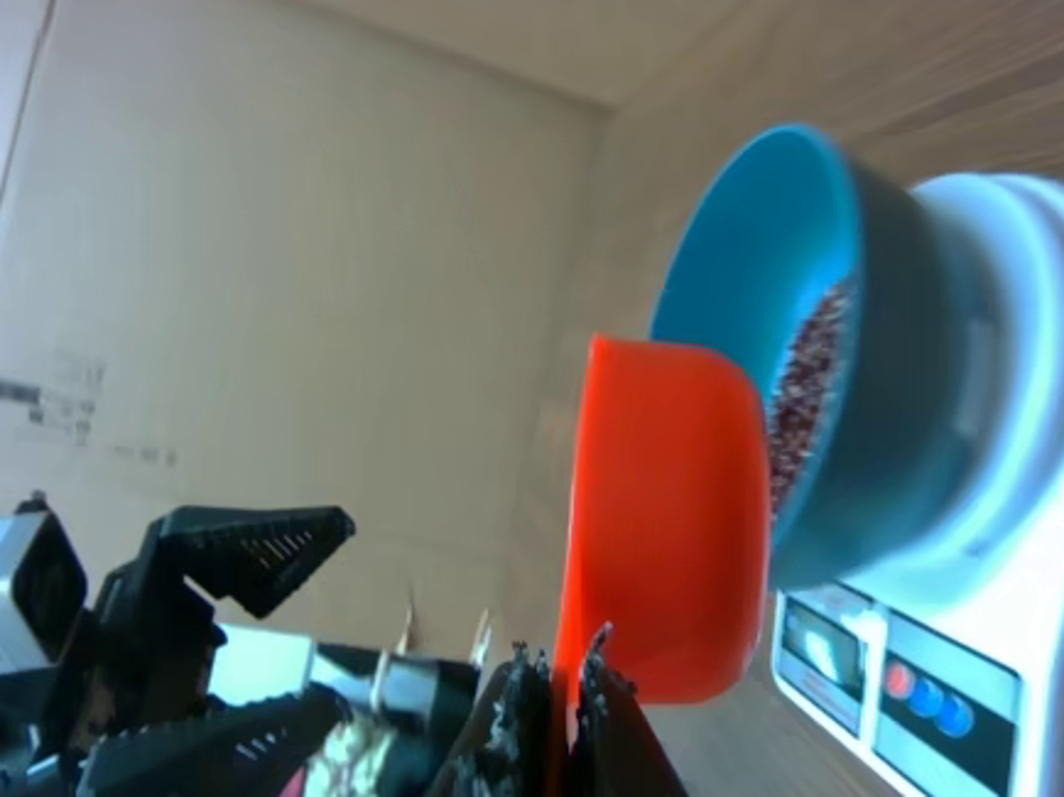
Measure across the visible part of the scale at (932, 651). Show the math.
Real span ≈ 21.6 cm
Edges: (903, 795), (1038, 177)
Span in the image = √((1038 − 903)² + (795 − 177)²) = 633 px
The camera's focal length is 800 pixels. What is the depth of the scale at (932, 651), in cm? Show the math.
Depth = focal length × real span / span in the image = 800 × 21.6 / 633 = 27.3 cm
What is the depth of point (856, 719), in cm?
30.8
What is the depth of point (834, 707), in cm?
32.4
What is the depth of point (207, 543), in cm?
34.7
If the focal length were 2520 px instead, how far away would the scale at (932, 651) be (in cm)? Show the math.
Depth = focal length × real span / span in the image = 2520 × 21.6 / 633 = 86.0 cm
